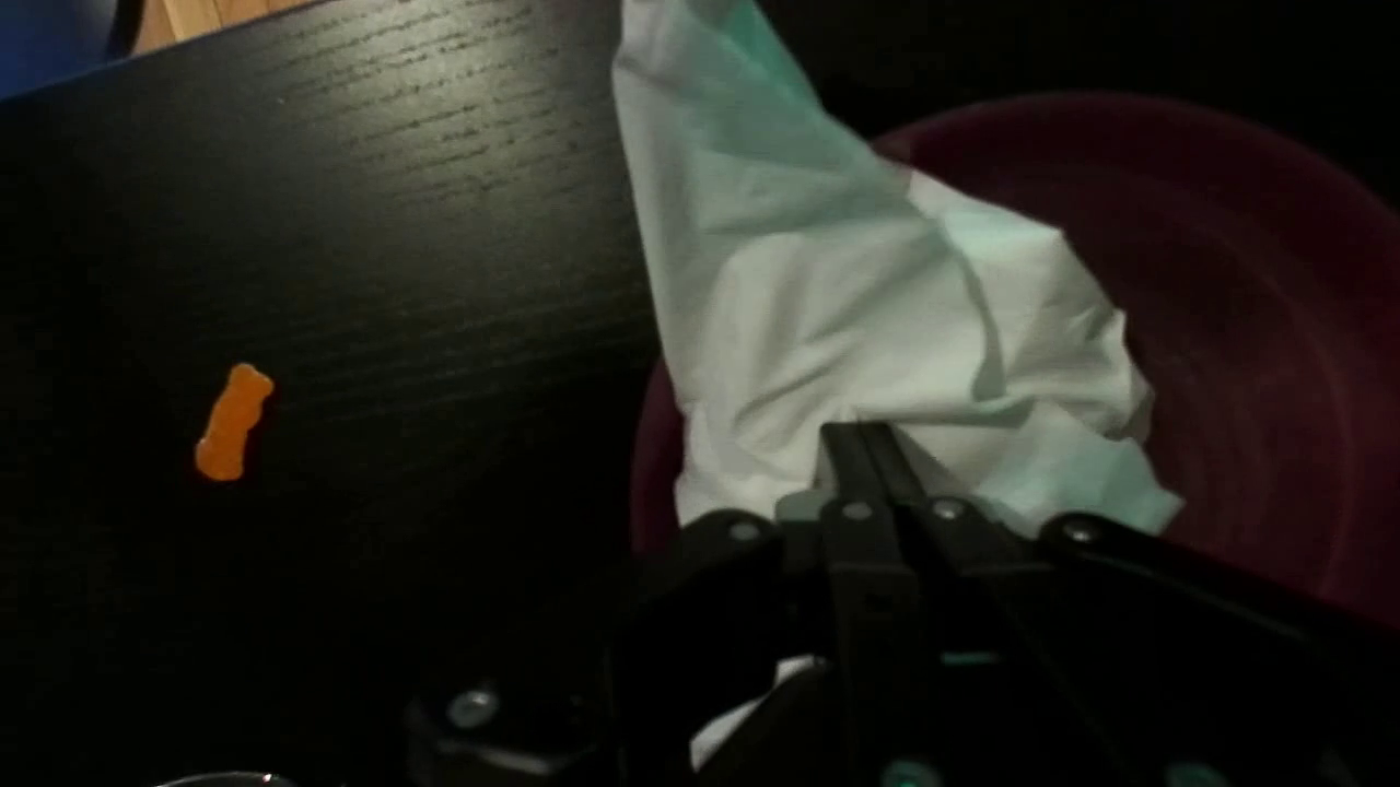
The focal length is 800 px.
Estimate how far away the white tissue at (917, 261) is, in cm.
16.2
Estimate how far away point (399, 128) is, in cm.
20.1
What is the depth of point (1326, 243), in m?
0.170
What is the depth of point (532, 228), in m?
0.201
